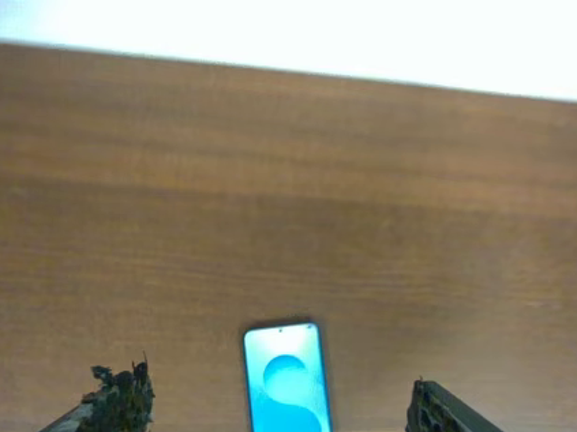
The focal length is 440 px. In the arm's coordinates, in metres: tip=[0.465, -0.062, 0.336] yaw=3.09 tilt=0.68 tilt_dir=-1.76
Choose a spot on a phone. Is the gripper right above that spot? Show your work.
Phone: at (288, 393)
Spot straight below the gripper: (247, 355)
Offset right in the picture ≈ 0.040 m
Offset up in the picture ≈ -0.035 m
Picture right, in the arm's axes = (cos(yaw), sin(yaw)) = (cos(3.09), sin(3.09)) = (-0.999, 0.052)
Picture up, in the arm's axes = (-sin(yaw), cos(yaw)) = (-0.052, -0.999)
Move = offset right · picture right + offset up · picture up = 0.040 · (-0.999, 0.052) + (-0.035) · (-0.052, -0.999) = (-0.038, 0.037) m
Goal = tip + move = (0.465, -0.062) + (-0.038, 0.037) = (0.427, -0.025) m
Distance to move = √((-0.038)² + 0.037²) = 0.053 m
Lined up (within 0.02 m)? 0.053 ≥ 0.02, so no
